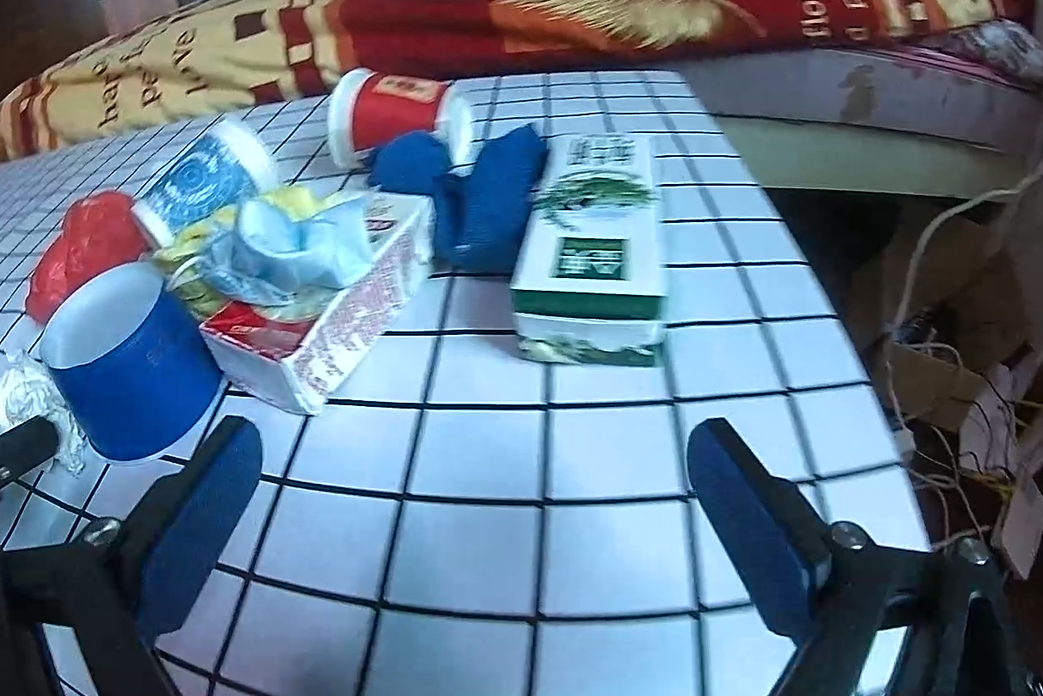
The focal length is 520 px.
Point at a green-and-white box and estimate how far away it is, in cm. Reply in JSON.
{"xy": [586, 286], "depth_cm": 17.4}
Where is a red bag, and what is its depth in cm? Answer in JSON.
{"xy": [102, 236], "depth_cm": 25.6}
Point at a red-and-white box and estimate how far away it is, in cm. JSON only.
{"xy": [290, 363], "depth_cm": 17.3}
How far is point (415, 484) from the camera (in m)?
0.163
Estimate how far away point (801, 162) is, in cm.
56.0
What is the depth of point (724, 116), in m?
0.538
